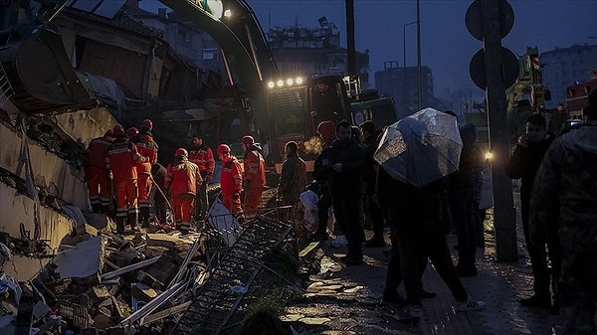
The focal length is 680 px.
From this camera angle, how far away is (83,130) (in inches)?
510

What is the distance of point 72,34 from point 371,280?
2075 cm

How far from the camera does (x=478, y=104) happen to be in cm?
2436

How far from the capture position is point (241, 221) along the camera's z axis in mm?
9008

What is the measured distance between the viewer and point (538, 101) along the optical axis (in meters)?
19.4

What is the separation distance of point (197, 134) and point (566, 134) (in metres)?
22.7

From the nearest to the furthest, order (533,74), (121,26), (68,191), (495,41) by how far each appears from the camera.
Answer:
(495,41) < (68,191) < (533,74) < (121,26)

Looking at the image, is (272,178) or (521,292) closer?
(521,292)

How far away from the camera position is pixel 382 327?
5.91 m

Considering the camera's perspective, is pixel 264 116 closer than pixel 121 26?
Yes

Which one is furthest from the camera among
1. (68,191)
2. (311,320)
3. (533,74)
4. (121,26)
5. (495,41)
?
(121,26)

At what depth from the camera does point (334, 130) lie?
1211cm

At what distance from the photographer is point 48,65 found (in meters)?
9.08

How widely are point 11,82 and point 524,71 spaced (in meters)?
16.4

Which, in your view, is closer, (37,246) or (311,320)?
(311,320)

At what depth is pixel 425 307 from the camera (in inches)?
257

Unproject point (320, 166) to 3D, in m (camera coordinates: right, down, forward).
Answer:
(0.29, -0.01, 8.86)

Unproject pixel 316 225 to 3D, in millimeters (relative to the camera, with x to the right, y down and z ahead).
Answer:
(291, 911, 10797)

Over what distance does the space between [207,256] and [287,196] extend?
336 centimetres

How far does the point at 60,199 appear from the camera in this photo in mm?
11070

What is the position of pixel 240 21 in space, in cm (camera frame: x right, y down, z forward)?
(-133, -335, 1566)

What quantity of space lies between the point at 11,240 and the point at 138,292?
5.80 feet

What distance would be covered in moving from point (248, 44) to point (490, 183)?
6501 millimetres
